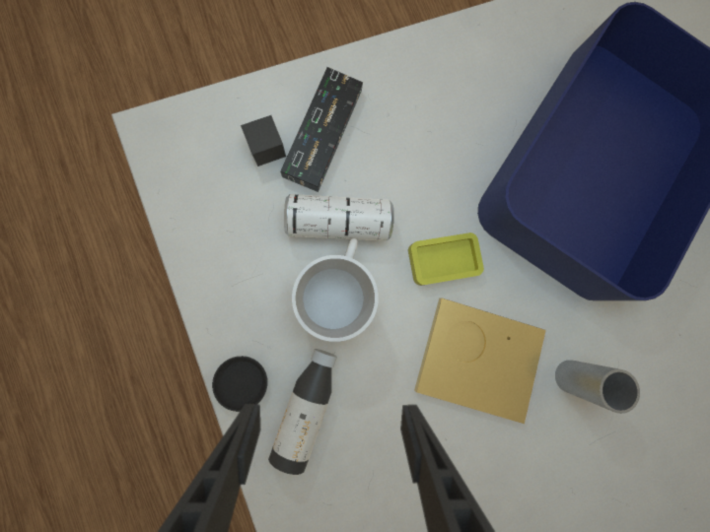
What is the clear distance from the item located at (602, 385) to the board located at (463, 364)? 3.3 cm
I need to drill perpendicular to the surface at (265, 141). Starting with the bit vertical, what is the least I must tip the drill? 0°
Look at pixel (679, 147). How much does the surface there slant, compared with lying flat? 0°
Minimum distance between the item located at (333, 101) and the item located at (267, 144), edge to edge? 0.6 cm
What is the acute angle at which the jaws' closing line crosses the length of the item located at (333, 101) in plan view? 69°
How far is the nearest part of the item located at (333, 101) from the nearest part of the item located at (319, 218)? 1.4 cm
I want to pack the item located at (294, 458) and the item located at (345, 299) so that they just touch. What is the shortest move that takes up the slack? 2.2 cm
